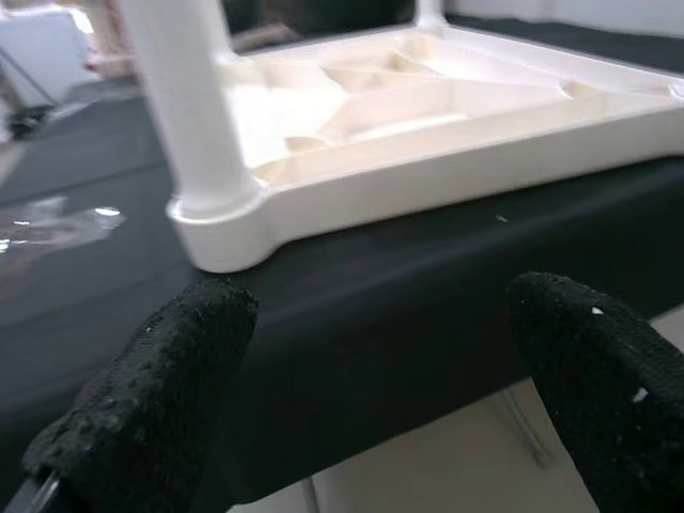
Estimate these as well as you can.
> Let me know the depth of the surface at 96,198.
Its depth is about 385 millimeters.
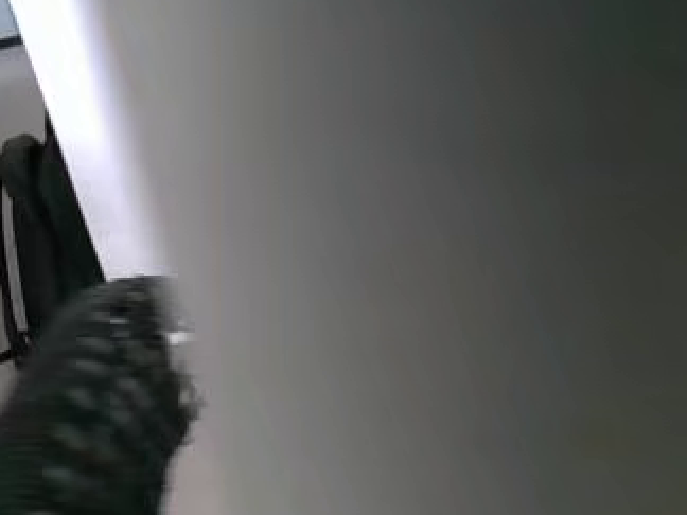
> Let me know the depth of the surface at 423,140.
Its depth is about 66 millimeters.
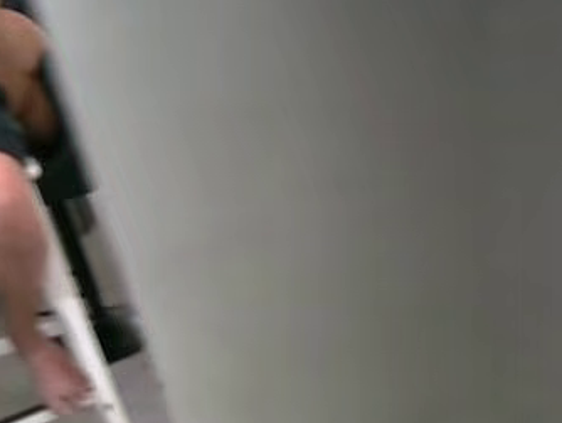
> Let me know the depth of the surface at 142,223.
Its depth is about 65 millimeters.
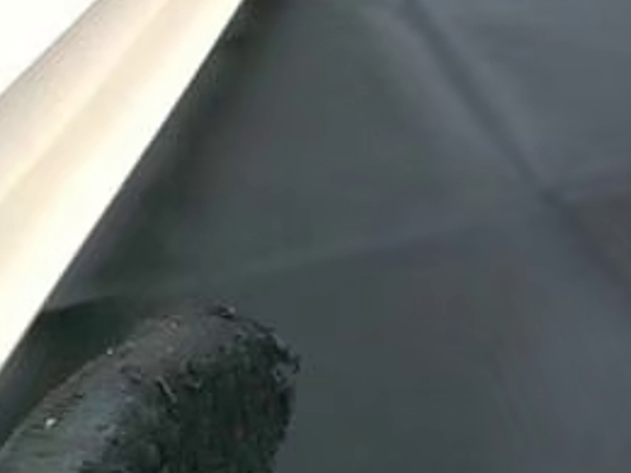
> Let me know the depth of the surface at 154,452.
Its depth is about 75 millimeters.
